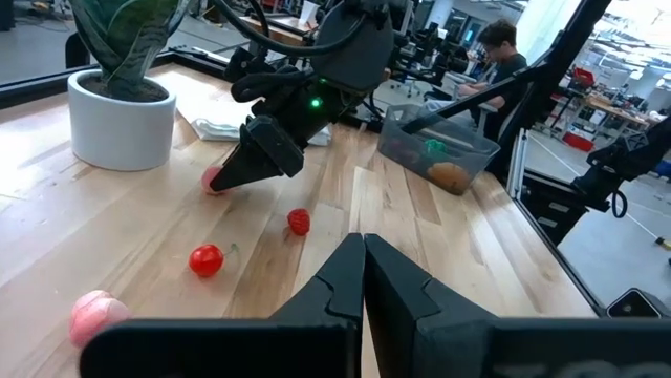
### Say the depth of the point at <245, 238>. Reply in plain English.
From the viewpoint of this photo, the point at <245, 238> is 32.4 cm away.

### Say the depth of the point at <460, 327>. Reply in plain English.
From the viewpoint of this photo, the point at <460, 327> is 4.4 cm away.

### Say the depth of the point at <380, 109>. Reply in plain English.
From the viewpoint of this photo, the point at <380, 109> is 75.3 cm away.

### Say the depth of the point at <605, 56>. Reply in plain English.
From the viewpoint of this photo, the point at <605, 56> is 413.7 cm away.

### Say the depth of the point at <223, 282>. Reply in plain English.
From the viewpoint of this photo, the point at <223, 282> is 27.2 cm away.

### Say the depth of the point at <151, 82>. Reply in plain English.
From the viewpoint of this photo, the point at <151, 82> is 37.2 cm away.

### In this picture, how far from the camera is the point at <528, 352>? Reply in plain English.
Relative to the camera, the point at <528, 352> sits at a depth of 3.6 cm.

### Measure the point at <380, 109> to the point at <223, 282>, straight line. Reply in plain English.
The distance from the point at <380, 109> to the point at <223, 282> is 57.5 cm.

